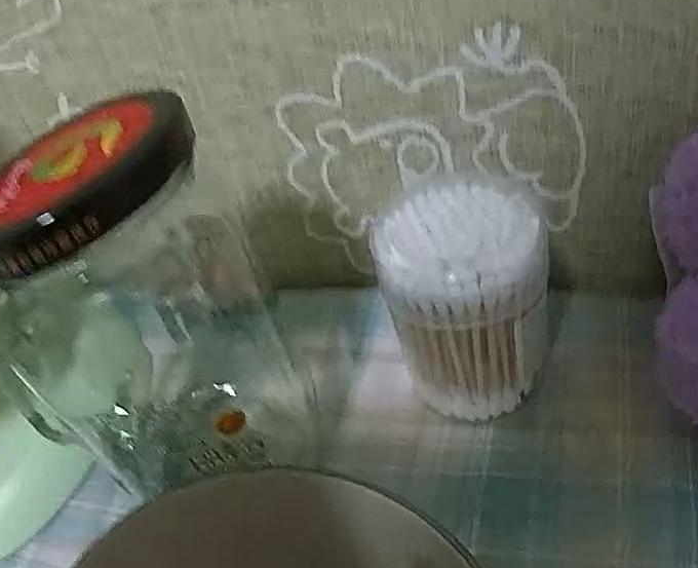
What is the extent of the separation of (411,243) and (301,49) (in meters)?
0.10

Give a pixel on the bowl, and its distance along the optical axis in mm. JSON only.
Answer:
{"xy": [225, 562], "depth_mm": 150}

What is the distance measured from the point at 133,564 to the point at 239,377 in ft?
0.20

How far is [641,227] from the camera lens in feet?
0.80

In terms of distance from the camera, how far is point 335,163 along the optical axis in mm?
272

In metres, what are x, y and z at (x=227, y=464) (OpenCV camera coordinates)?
(-0.040, 0.055, 0.193)

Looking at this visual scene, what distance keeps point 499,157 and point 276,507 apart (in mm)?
164

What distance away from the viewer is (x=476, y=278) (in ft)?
0.61

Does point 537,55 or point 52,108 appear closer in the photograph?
point 537,55

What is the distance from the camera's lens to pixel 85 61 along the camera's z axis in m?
0.26

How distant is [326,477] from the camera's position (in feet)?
0.48

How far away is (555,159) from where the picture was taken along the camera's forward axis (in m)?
0.24

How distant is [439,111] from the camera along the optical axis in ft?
0.80

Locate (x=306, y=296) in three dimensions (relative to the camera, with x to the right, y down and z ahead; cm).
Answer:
(-2.1, 0.6, 30.8)

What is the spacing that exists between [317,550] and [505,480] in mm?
91

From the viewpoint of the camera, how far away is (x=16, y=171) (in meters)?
0.17

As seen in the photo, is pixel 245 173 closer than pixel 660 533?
No

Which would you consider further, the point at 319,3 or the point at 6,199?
the point at 319,3
